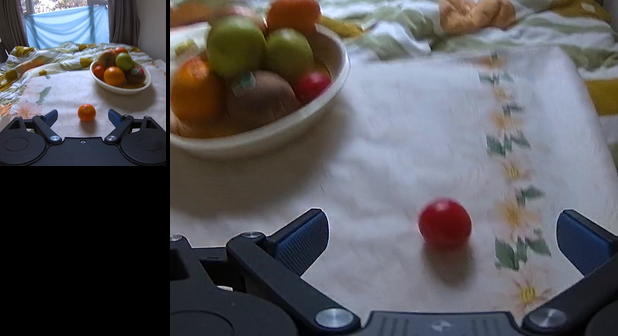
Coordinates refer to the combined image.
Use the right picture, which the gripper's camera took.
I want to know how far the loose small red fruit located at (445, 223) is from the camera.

20.5 centimetres

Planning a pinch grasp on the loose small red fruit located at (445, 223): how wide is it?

3.1 centimetres

